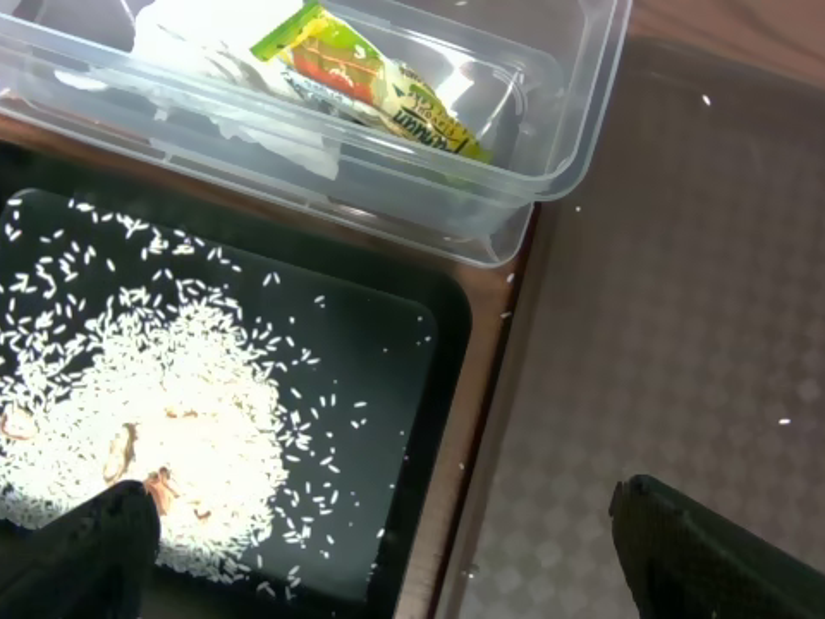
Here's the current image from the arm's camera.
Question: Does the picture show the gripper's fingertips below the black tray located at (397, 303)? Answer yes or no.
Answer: Yes.

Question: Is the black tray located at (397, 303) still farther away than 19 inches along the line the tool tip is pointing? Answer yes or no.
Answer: No

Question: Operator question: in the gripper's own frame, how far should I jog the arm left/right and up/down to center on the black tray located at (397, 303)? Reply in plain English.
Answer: Aligning the claw with the black tray located at (397, 303) in the gripper's frame takes 0.4 inches right and 2.4 inches down.

